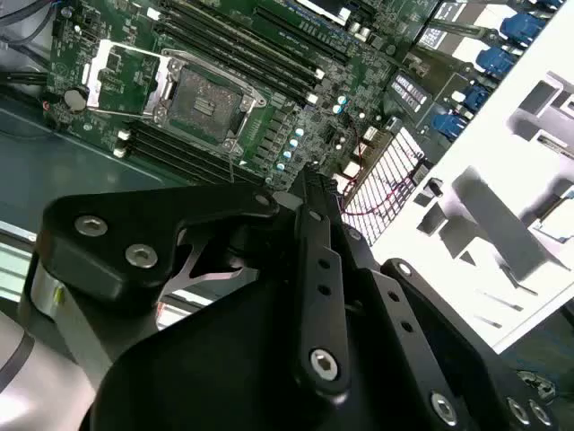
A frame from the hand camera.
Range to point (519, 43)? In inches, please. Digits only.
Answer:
7.7
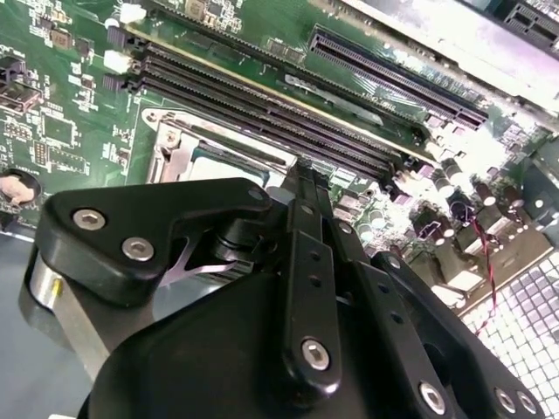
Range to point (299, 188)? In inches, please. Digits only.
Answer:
5.3
